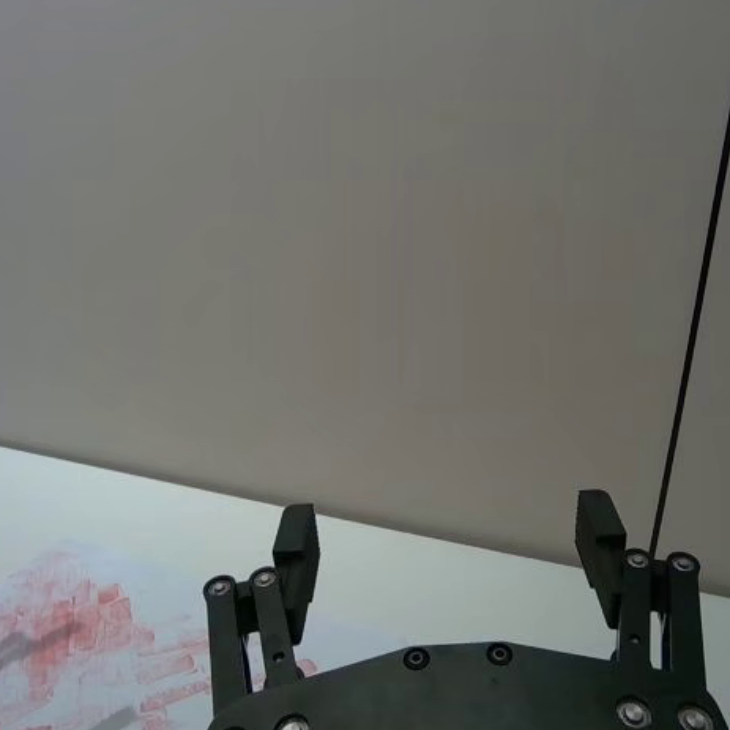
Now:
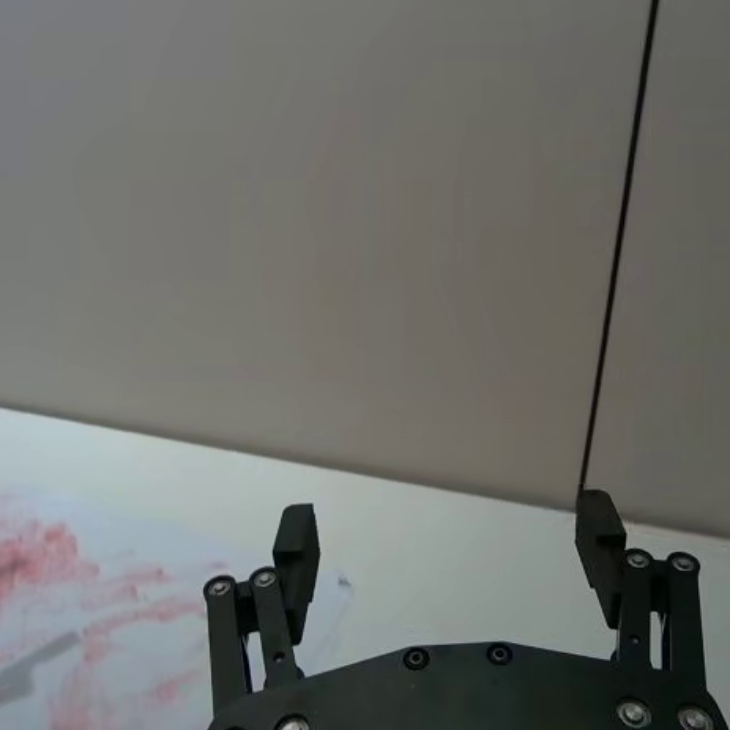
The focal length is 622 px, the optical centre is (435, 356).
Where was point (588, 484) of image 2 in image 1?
[659, 551]
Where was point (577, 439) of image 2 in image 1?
[648, 503]
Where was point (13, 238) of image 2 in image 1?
[75, 290]
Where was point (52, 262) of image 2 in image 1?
[112, 314]
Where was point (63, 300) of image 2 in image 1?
[121, 351]
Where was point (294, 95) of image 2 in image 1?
[361, 151]
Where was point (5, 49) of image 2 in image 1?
[79, 109]
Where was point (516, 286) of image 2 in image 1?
[586, 344]
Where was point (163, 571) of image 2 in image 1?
hidden
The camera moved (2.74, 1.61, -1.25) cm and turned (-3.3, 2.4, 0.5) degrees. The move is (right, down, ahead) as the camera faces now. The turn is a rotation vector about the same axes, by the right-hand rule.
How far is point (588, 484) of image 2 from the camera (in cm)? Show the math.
Match in image 1: (659, 551)
Lens distortion: small
Corrected for the turn = (659, 551) rotated by (3.3, -2.4, -0.5) degrees = (628, 508)
Disparity in x = 628 - 588 = 40 px
Pixels from centre = 628 - 435 = 193 px
Depth = (focal length × move right - pixels from centre × move ahead) / disparity = (622 × 2.74 - 193 × (-1.25)) / 40 = (1704.28 - (-241.25)) / 40 = 1945.53 / 40 = 48.6 cm
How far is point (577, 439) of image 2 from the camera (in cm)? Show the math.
Match in image 1: (648, 503)
Lens distortion: small
Corrected for the turn = (648, 503) rotated by (3.3, -2.4, -0.5) degrees = (618, 462)
Disparity in x = 618 - 577 = 41 px
Pixels from centre = 618 - 435 = 183 px
Depth = (focal length × move right - pixels from centre × move ahead) / disparity = (622 × 2.74 - 183 × (-1.25)) / 41 = (1704.28 - (-228.75)) / 41 = 1933.03 / 41 = 47.1 cm
